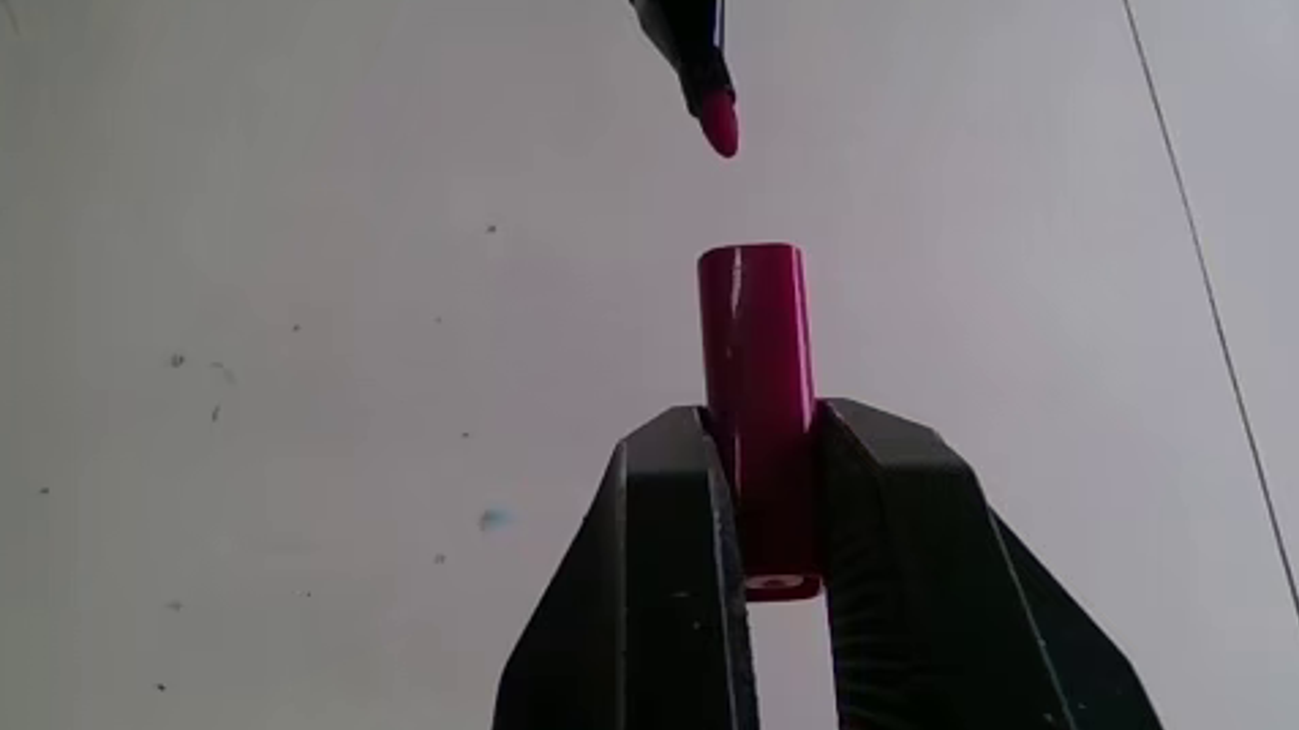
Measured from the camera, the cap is 9.8 centimeters away.
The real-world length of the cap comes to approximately 3.3 centimeters.
